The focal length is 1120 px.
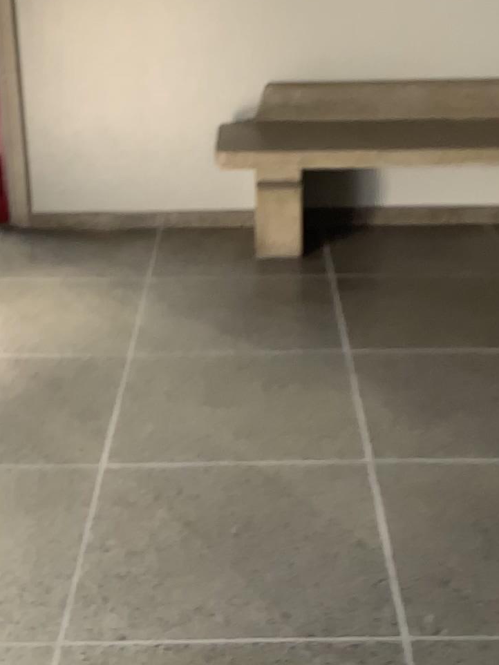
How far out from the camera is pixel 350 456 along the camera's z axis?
291 cm

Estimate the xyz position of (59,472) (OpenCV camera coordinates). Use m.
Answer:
(-0.48, 0.35, 2.86)

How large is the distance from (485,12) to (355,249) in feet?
3.59

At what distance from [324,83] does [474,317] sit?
1291 mm

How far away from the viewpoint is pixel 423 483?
2.79 m

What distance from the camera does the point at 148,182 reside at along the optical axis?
15.4 feet

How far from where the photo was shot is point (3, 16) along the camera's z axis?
4373 millimetres

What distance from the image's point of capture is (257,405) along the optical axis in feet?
10.4

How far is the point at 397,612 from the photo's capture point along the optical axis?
234cm

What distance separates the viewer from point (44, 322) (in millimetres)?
3726

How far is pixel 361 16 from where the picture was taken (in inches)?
173

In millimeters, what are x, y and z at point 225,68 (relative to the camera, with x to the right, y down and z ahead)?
(-96, -1076, 4482)

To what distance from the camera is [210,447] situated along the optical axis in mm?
2973

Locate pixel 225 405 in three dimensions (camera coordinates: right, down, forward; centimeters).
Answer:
(-7, 20, 318)
